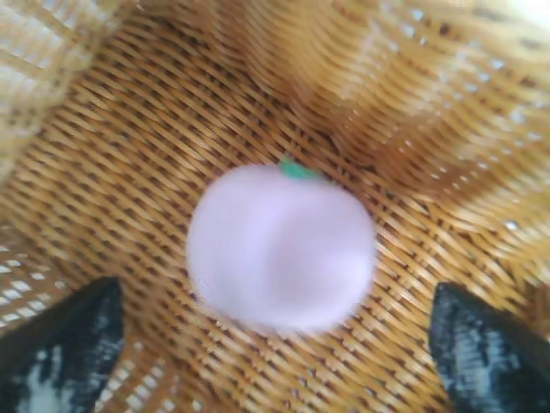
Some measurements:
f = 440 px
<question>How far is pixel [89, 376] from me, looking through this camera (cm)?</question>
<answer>Approximately 10.2 cm.</answer>
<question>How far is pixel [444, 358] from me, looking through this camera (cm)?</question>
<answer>Approximately 11.3 cm.</answer>
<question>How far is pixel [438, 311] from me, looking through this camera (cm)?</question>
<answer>Approximately 11.7 cm.</answer>
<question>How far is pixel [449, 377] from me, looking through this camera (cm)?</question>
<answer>Approximately 11.1 cm.</answer>
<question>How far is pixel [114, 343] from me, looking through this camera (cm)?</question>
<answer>Approximately 11.5 cm.</answer>
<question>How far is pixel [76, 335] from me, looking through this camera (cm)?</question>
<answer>Approximately 9.5 cm.</answer>
